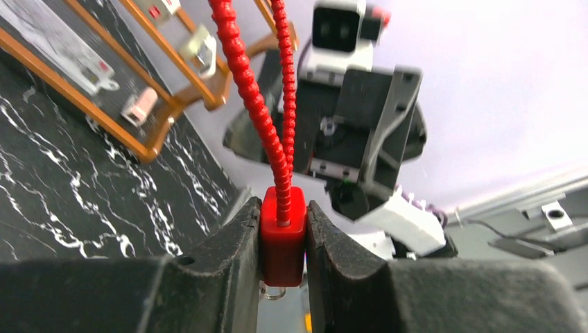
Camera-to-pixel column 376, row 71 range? 24.4 centimeters
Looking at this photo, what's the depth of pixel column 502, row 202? 70.6 centimeters
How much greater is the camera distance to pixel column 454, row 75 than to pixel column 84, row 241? 25.7 centimeters
